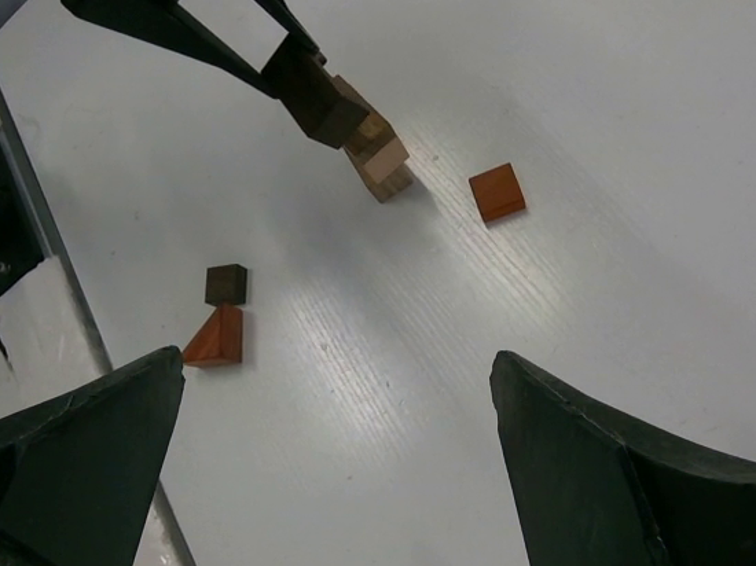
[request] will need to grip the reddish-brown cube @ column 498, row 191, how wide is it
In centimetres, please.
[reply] Maybe 2.9cm.
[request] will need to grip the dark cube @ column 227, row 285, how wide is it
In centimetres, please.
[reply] Maybe 3.3cm.
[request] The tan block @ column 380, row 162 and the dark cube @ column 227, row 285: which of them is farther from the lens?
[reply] The dark cube is the farther one.
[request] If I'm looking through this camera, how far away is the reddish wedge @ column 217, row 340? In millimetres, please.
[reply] Depth: 399mm.
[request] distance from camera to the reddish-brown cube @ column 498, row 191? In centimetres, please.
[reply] Roughly 36.0cm.
